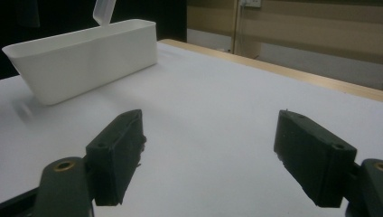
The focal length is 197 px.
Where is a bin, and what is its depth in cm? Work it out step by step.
Location: (89, 54)
Edge pixels: (22, 76), (156, 48)
Span in the image = √((156 - 22)² + (76 - 48)²) = 137 px
Physical span ≈ 25.6 cm
Depth = focal length × physical span / span in the image = 197 × 25.6 / 137 = 36.8 cm
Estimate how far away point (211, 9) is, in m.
1.67
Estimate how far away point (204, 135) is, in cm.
28.1
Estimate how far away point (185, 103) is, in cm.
34.7
